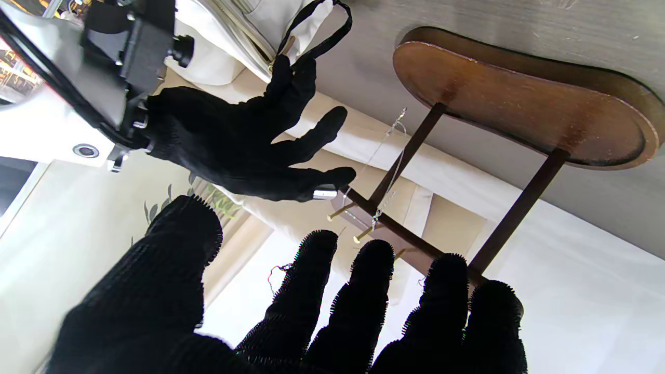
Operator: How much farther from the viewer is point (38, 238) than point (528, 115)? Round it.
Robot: 55 cm
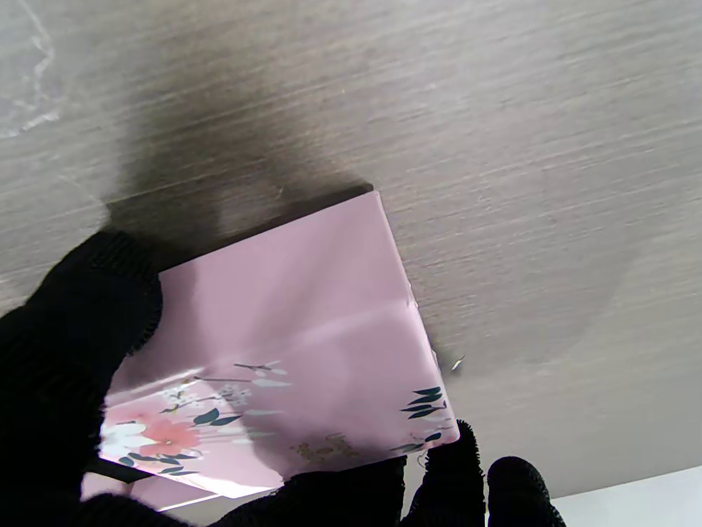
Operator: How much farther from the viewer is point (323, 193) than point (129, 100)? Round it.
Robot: 2 cm
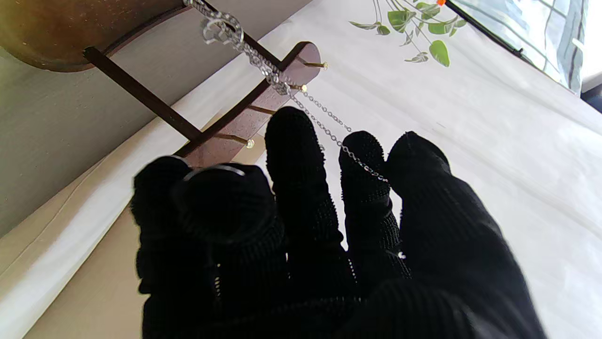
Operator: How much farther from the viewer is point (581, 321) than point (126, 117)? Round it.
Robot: 9 cm
